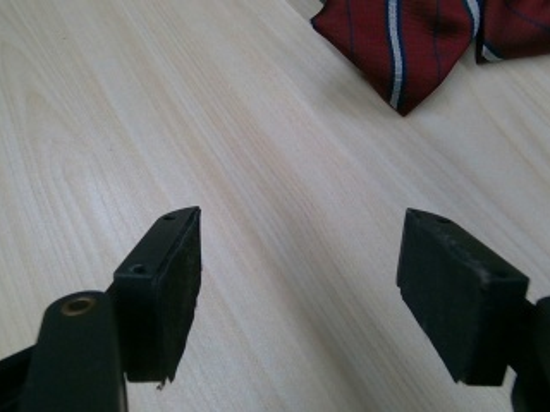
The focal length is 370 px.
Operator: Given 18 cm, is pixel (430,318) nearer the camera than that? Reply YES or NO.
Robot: YES.
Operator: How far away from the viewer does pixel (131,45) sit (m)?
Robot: 0.206 m.
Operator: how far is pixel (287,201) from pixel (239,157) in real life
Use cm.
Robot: 3.3 cm.
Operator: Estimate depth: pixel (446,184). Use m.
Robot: 0.167 m.
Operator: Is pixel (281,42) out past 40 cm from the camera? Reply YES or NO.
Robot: NO.
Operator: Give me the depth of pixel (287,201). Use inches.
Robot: 6.8 in.
